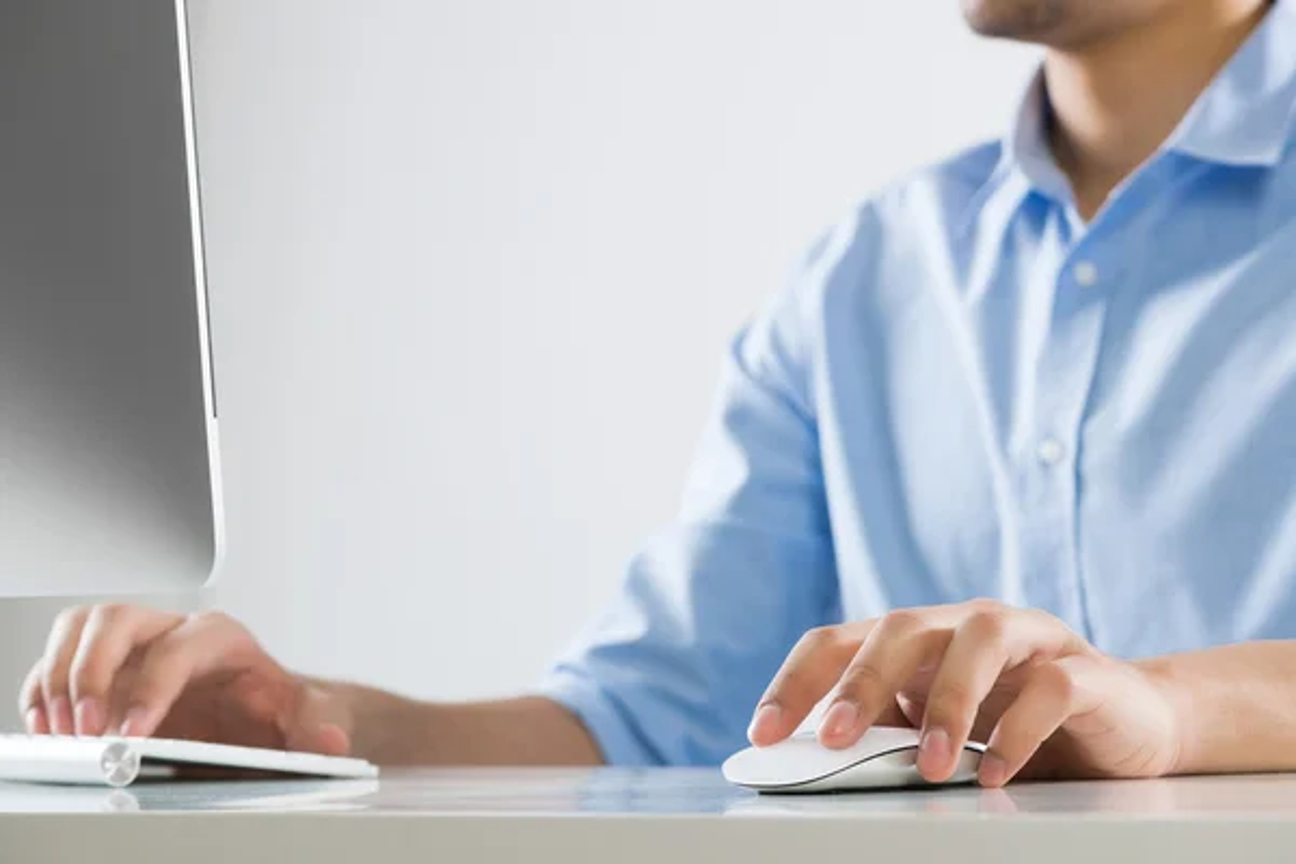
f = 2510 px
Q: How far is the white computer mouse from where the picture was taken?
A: 41 inches
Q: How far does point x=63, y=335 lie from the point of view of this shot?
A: 47 inches
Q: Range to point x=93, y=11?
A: 47 inches
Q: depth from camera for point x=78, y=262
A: 47 inches
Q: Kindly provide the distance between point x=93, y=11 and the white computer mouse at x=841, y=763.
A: 20 inches
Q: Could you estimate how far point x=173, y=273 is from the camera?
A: 47 inches
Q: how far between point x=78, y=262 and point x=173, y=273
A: 2 inches
